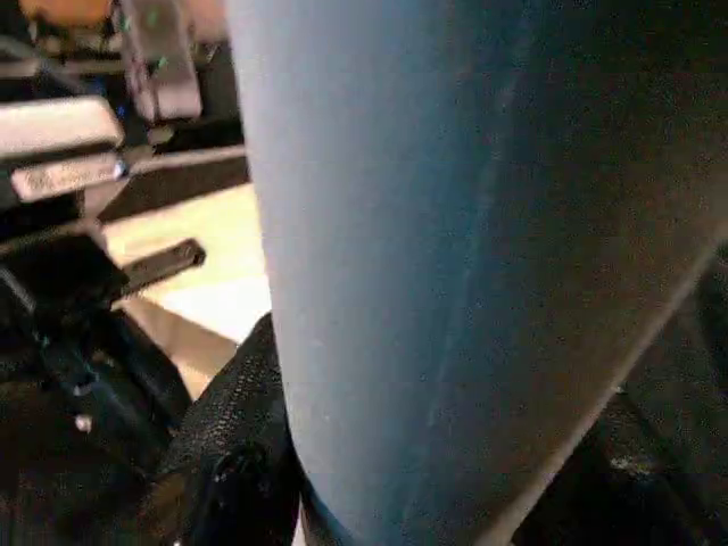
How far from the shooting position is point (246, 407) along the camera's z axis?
0.244 ft

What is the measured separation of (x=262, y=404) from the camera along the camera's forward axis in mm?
76

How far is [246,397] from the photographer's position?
7.6 cm

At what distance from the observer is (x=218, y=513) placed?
0.062 meters

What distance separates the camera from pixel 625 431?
73 mm

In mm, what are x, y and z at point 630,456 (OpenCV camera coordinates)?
(41, 28, 69)

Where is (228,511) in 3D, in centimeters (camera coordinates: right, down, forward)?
(-1.9, 3.3, 6.3)

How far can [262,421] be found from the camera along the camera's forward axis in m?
0.073

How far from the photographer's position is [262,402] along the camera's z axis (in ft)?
0.249

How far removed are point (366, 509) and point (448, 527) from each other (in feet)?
0.046

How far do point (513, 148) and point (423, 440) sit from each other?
3.9 cm

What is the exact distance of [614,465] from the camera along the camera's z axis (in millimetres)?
69

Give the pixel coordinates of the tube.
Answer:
[455,228]
